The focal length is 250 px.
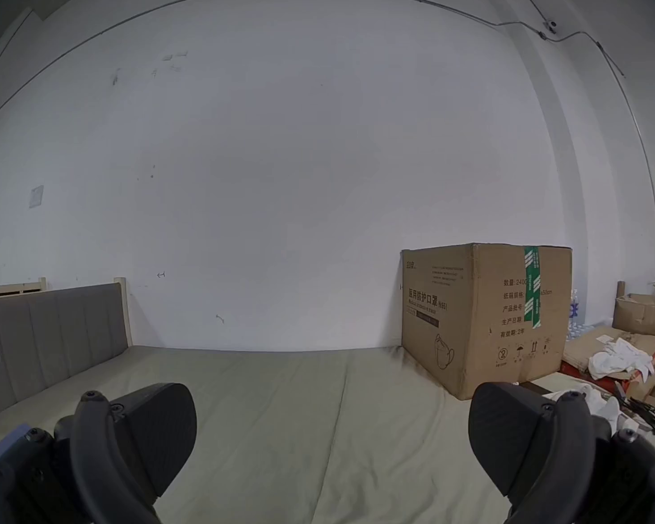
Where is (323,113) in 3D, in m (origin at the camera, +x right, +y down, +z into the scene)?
(-0.025, -0.803, 1.227)

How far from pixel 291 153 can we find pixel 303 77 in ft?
1.673

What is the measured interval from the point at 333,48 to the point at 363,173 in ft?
2.938

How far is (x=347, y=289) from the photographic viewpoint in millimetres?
1242

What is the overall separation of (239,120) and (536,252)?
149.3 cm

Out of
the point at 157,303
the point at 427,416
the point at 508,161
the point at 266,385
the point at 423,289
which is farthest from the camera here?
the point at 508,161

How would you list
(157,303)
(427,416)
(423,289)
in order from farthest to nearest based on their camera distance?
(157,303) → (423,289) → (427,416)

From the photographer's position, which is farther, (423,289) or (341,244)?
(341,244)

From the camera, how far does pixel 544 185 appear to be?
133.3 cm

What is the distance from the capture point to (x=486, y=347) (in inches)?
26.00

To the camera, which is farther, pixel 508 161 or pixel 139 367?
pixel 508 161

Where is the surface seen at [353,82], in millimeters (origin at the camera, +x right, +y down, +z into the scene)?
(148, -1046, 1237)

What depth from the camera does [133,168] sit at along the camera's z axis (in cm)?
114.3

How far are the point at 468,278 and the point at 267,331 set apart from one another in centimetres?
93.8

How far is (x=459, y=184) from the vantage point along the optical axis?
1.280 meters

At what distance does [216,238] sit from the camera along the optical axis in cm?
118.9

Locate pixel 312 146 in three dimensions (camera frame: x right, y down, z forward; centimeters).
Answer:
(-8.1, -59.8, 122.5)

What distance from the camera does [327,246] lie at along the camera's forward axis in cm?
123.4

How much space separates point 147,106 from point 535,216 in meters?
2.631

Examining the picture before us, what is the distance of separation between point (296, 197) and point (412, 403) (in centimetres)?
101.9

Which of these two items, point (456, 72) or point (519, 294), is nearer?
point (519, 294)

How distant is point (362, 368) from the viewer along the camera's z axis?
38.56 inches

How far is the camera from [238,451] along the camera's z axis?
17.99 inches
